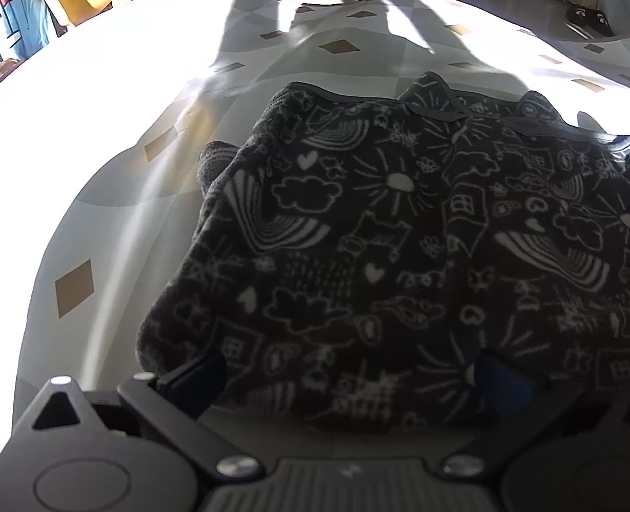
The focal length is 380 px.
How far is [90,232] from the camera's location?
0.979 ft

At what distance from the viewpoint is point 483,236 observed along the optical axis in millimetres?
181

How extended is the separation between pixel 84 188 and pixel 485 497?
1.313 ft

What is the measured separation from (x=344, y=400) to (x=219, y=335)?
62 millimetres

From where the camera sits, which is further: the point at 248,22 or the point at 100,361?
the point at 248,22

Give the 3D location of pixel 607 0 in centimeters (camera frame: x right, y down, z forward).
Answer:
(133.8, -123.7, 108.7)

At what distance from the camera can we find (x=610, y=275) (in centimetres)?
16.7

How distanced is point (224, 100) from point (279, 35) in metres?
0.281

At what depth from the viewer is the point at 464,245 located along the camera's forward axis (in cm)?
17.9

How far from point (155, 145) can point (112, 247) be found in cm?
13.3

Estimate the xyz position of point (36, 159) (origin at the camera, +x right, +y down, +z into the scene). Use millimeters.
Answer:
(-316, -108, 334)

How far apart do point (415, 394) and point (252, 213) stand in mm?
118

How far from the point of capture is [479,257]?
6.89 inches

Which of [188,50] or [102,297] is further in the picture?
[188,50]

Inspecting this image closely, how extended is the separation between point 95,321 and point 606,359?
31.2 centimetres

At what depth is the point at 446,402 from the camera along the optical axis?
0.140 m

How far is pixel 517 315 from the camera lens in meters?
0.148

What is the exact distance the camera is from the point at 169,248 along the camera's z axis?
261 millimetres

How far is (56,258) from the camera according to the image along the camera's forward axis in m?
0.283

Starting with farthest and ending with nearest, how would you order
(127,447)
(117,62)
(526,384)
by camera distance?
1. (117,62)
2. (526,384)
3. (127,447)

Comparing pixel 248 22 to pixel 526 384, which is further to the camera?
pixel 248 22

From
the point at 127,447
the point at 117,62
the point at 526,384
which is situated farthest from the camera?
the point at 117,62

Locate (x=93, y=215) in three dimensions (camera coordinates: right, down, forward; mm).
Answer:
(-206, -38, 310)
